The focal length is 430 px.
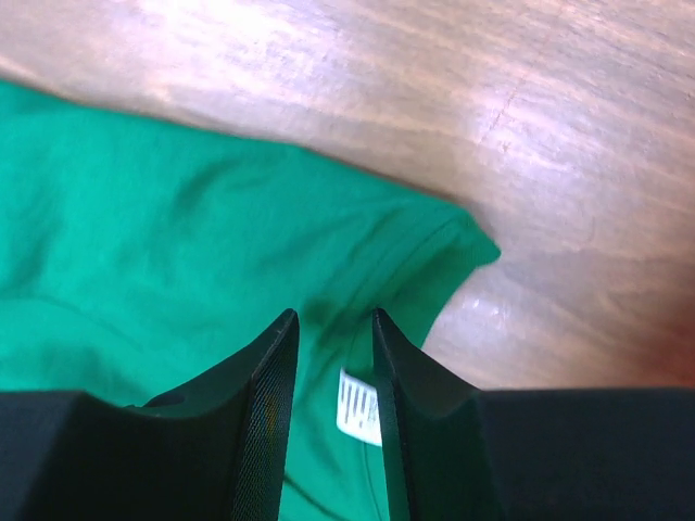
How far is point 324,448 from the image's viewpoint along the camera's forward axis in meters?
0.196

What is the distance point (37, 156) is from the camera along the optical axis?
0.160m

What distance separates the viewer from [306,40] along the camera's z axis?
137mm

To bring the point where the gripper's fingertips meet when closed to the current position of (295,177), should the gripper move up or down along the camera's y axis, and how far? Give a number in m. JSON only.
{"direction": "up", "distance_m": 0.050}

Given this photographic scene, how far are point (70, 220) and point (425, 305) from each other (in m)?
0.145

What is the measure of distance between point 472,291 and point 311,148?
0.079 metres

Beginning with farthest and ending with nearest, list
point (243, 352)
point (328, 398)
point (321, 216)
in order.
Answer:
point (328, 398), point (321, 216), point (243, 352)

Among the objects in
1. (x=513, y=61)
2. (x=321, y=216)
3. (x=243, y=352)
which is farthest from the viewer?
(x=321, y=216)

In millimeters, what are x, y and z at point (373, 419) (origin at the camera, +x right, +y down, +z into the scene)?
(9, 66, 180)

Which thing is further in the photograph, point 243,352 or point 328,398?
point 328,398

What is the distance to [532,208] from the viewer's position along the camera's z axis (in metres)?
0.144

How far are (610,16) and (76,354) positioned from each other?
0.244m

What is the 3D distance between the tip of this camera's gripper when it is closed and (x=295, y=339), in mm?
17

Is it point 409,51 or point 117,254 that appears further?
point 117,254

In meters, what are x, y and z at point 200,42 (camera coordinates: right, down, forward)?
(-0.051, -0.074, 0.143)

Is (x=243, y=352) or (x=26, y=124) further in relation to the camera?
(x=26, y=124)

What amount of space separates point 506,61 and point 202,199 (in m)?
0.114

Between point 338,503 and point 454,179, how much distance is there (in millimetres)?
164

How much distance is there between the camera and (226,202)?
158mm

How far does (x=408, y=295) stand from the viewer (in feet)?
0.524

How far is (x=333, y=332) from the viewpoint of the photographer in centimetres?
17.1

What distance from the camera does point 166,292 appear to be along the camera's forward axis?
17.5cm

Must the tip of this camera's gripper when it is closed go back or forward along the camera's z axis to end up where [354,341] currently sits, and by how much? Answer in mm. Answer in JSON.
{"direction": "forward", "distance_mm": 22}

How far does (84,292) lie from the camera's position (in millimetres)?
182

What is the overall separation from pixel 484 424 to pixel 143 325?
0.179 m

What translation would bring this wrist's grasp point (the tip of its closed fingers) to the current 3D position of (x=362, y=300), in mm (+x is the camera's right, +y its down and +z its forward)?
(10, -5, 14)

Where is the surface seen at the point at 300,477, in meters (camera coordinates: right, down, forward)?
(-0.024, 0.104, 0.206)
